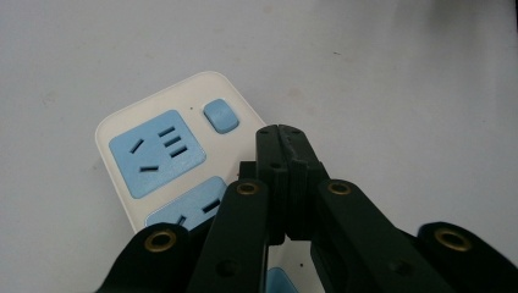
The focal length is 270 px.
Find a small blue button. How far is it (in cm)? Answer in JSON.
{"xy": [218, 112], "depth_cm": 12.3}
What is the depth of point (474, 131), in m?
0.154
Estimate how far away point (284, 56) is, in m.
0.181
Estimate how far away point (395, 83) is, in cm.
17.1
